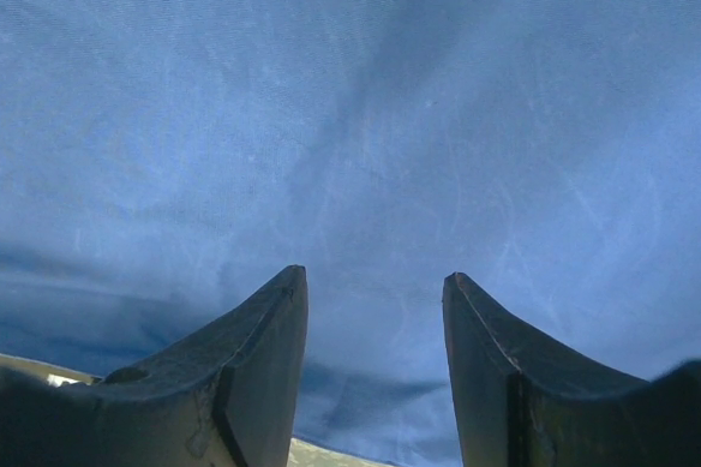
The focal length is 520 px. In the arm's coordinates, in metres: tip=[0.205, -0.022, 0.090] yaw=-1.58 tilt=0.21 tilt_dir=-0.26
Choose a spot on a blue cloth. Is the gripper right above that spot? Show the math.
Blue cloth: pixel (571, 112)
Going straight down, the gripper lands at: (365, 142)
Offset right in the image ≈ 0.082 m
Offset up in the image ≈ 0.014 m
Image right, in the arm's axes = (cos(yaw), sin(yaw)) = (cos(-1.58), sin(-1.58)) = (-0.009, -1.000)
Image up, in the arm's axes = (-sin(yaw), cos(yaw)) = (1.000, -0.009)
Move = offset right × image right + offset up × image up = 0.082 × (-0.009, -1.000) + 0.014 × (1.000, -0.009) = (0.013, -0.082) m
Target = tip + move = (0.205, -0.022) + (0.013, -0.082) = (0.218, -0.104) m
Length of the move = √(0.013² + (-0.082)²) = 0.083 m
Lined up (within 0.02 m)? 0.083 ≥ 0.02, so no
